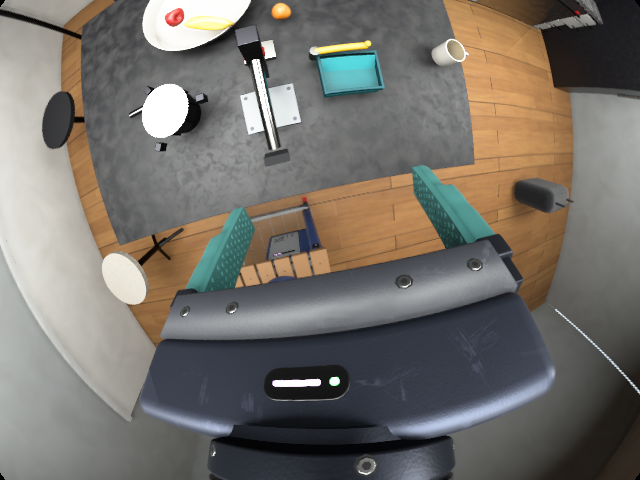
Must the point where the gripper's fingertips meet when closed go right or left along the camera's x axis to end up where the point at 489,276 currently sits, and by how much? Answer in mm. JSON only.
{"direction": "right", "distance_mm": 39}

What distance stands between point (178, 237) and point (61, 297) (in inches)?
46.02

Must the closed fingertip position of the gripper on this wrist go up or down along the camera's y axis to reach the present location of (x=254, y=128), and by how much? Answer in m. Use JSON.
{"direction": "up", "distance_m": 0.278}

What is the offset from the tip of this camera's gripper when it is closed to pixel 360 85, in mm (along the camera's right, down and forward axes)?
(105, -395, 400)

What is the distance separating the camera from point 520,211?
1.960 meters

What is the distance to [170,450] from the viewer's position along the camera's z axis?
1.488 meters

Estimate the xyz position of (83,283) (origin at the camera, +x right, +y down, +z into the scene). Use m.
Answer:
(-1.999, 0.368, 1.282)

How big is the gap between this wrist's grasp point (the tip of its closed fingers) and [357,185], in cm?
158.4

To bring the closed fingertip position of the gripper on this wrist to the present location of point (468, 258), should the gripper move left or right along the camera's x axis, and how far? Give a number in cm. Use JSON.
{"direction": "right", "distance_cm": 3.6}

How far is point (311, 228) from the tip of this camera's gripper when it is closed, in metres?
1.019

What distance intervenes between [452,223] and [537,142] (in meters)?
3.001

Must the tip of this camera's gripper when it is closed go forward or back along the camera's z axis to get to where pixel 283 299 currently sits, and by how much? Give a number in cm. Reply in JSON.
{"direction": "back", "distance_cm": 8.5}

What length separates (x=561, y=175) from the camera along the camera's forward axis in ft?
6.132

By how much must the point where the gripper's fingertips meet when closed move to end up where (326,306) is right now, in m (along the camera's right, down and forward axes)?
(-0.003, 0.044, -0.091)

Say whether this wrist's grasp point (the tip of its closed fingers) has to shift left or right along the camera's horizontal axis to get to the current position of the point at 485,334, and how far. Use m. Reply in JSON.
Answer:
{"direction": "right", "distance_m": 0.030}

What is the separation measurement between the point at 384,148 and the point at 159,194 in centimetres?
72.0

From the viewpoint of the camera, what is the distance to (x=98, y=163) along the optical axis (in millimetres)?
545

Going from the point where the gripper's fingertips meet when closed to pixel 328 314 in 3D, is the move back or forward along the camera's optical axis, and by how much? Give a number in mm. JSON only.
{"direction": "back", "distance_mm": 93}

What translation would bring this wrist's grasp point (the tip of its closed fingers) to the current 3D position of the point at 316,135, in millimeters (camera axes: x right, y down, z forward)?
(-15, -271, 484)

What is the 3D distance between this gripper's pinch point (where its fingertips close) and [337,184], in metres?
0.566
